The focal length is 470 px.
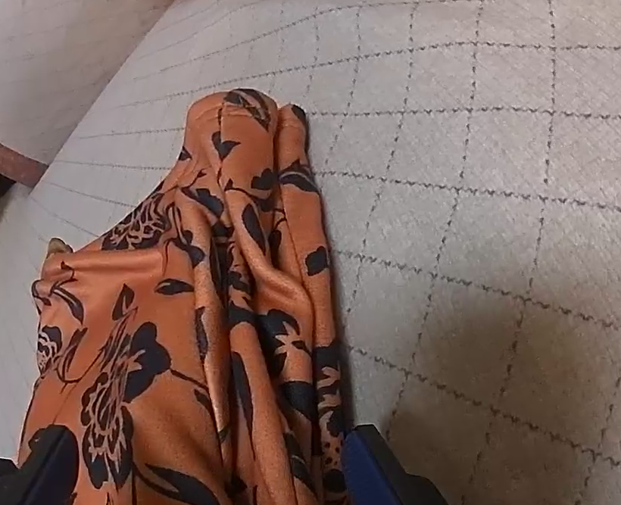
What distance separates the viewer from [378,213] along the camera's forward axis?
0.184 metres

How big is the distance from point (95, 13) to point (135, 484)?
58.7 cm

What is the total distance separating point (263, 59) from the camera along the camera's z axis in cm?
28.8

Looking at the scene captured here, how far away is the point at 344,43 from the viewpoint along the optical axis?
0.235 metres

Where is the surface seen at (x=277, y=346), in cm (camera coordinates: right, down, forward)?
(-1.1, 3.1, 15.5)

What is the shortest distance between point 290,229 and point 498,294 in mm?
86

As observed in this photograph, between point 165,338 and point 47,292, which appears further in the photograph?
point 47,292

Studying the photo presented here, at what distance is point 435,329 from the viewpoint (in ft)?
0.499

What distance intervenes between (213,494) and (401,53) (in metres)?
0.198

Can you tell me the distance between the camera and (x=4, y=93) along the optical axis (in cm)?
56.6

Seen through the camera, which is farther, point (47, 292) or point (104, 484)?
point (47, 292)

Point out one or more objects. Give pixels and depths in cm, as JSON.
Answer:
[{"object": "garment", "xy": [199, 416], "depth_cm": 13.5}]

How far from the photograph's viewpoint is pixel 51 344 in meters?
0.281

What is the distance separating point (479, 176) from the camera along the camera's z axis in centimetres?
16.1

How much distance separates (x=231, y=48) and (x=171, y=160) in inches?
3.83

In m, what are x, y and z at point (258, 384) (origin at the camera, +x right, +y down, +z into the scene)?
(-0.015, 0.039, 0.133)

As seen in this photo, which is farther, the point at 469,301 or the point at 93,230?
the point at 93,230

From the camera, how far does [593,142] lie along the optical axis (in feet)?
0.438
